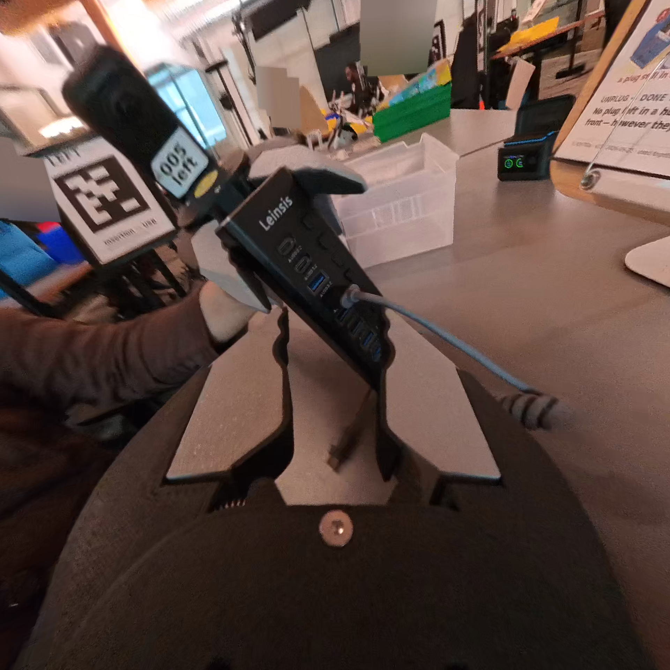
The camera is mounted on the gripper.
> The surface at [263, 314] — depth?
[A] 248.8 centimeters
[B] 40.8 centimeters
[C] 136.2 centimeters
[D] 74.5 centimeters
B
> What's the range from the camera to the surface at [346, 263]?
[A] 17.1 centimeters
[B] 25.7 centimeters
A
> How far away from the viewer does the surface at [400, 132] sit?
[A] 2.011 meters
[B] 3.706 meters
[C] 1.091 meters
C
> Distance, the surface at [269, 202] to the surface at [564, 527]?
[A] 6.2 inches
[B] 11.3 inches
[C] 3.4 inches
A
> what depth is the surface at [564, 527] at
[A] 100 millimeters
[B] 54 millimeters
B
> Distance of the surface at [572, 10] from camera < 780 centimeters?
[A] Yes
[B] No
A
